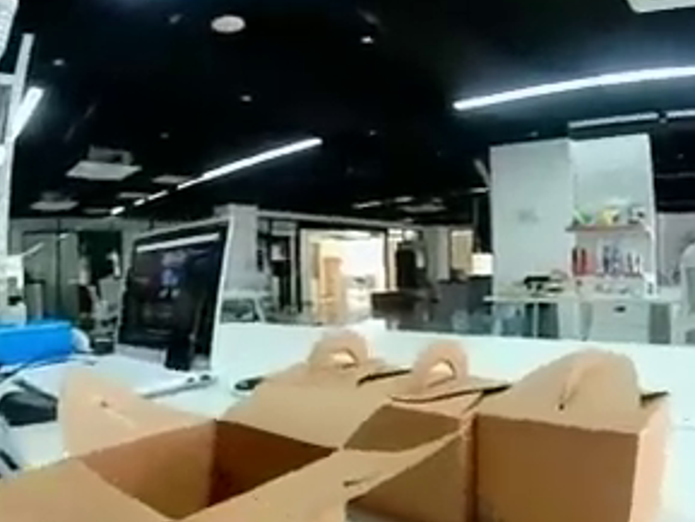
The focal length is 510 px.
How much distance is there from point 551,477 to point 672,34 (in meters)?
3.564

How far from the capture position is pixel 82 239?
5.409 m

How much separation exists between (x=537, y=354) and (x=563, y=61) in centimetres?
318.3

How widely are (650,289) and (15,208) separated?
6470 mm

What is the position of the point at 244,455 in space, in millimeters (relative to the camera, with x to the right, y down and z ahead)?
(-61, 108, 268)

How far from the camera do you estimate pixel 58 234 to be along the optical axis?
527.5cm

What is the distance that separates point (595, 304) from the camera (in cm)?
312.3

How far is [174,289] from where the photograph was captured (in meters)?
0.855

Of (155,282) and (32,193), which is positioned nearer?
(155,282)

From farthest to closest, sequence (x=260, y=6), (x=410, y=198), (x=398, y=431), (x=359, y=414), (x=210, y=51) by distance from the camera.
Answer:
(x=410, y=198) → (x=210, y=51) → (x=260, y=6) → (x=398, y=431) → (x=359, y=414)

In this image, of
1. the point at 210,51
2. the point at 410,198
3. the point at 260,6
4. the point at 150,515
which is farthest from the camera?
the point at 410,198

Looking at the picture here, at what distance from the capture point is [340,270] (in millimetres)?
5133

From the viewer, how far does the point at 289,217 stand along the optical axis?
5193 millimetres

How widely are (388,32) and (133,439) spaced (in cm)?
347.5

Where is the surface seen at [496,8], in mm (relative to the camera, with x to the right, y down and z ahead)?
(881, -1621, 2837)

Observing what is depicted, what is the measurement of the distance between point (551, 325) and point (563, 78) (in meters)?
2.123

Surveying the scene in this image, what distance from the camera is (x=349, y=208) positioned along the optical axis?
5142 millimetres

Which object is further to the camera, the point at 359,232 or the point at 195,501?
the point at 359,232

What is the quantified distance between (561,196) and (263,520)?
193.09 inches

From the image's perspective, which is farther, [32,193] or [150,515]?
[32,193]

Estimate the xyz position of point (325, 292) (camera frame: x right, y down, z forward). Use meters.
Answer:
(-0.217, 0.308, 5.061)

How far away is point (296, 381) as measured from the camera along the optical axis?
1.243 feet

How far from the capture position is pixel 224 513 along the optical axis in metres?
0.153
